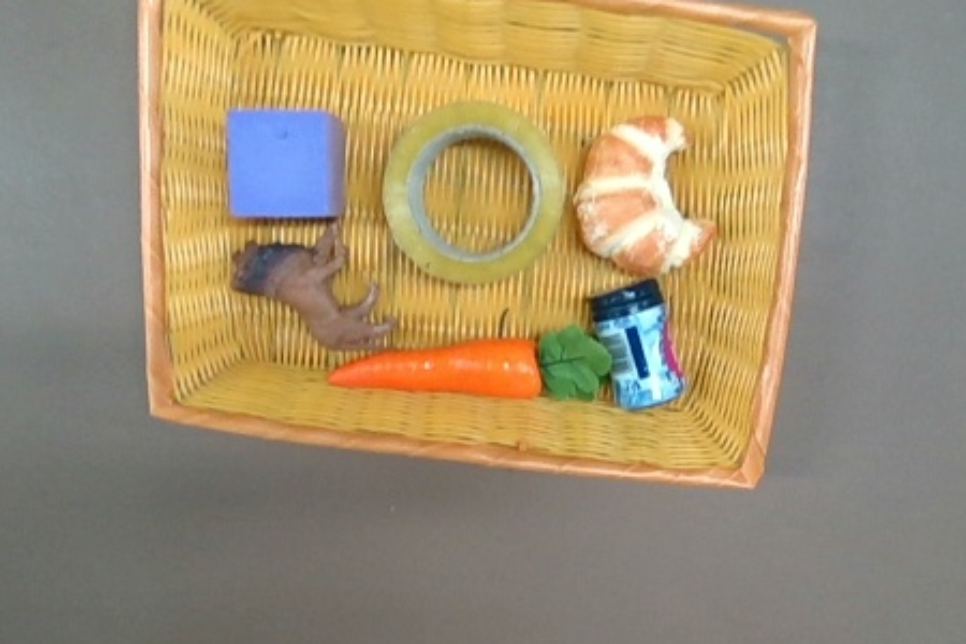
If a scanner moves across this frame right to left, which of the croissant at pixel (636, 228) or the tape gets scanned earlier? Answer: The croissant.
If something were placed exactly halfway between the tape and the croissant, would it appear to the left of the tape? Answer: No.
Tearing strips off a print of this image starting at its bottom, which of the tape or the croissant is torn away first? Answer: The croissant.
